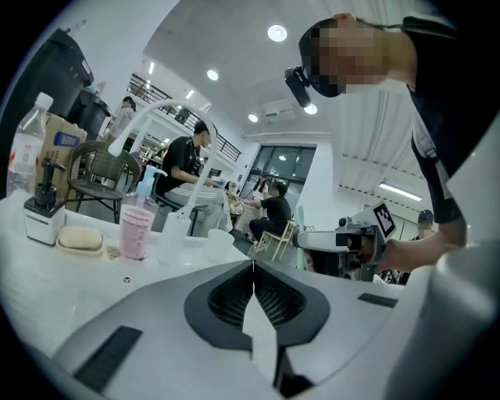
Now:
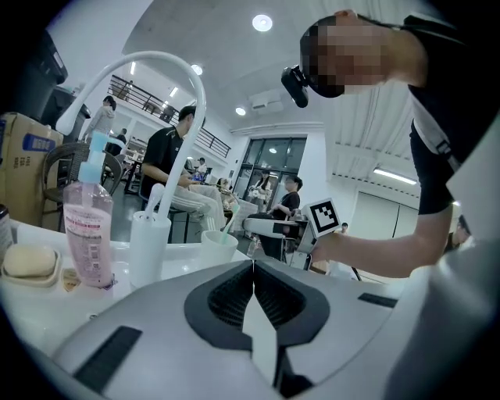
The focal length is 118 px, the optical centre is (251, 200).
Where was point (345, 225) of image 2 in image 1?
hidden
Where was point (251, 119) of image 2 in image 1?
[263, 126]
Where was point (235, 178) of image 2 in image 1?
[243, 182]
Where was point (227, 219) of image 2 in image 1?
[232, 221]
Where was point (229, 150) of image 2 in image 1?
[239, 154]
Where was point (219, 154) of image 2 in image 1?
[229, 158]
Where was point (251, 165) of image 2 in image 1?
[259, 170]
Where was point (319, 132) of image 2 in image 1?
[327, 143]
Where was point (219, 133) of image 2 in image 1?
[231, 137]
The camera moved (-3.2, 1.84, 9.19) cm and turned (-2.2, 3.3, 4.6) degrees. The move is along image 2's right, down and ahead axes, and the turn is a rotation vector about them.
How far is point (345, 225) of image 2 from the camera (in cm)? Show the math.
In image 1: hidden, so can't triangulate
Depth ≈ 317.5 cm
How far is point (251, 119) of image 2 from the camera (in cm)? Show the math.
In image 1: (263, 126)
Lens distortion: too large to triangulate
Depth ≈ 552.7 cm
